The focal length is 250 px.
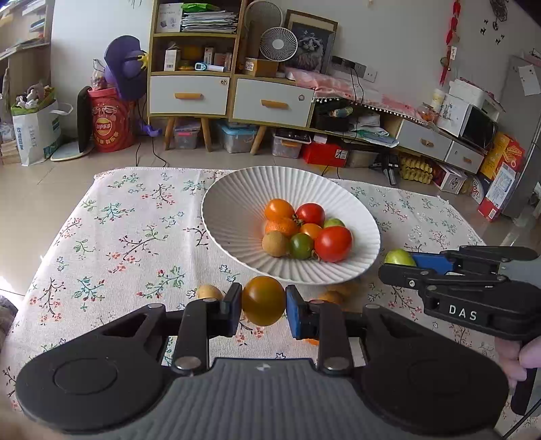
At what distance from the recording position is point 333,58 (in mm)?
1123

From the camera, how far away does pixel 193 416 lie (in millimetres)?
42

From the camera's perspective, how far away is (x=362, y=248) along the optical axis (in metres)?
0.266

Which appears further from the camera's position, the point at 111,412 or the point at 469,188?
the point at 469,188

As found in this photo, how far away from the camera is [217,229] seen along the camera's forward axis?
0.824ft

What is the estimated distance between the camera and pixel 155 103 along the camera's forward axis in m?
0.957

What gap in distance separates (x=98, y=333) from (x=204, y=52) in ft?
4.196

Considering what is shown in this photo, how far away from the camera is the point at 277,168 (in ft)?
1.176

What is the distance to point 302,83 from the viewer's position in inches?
39.30

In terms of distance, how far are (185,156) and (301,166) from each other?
22.59 inches

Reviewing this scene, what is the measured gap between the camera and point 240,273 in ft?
0.855

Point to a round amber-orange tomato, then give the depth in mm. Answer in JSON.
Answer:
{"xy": [263, 300], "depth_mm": 139}

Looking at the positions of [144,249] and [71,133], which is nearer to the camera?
[144,249]

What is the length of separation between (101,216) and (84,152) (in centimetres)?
109.7

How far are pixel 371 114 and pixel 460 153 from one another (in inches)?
31.65

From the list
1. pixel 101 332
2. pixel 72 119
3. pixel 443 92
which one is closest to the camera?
pixel 101 332

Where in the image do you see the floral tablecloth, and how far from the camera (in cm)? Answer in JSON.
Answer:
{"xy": [112, 230], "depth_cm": 27.2}

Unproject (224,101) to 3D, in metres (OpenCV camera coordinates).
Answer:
(-0.173, -0.581, 1.009)

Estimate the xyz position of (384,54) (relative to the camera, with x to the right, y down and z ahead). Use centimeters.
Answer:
(73.4, -106.5, 110.7)
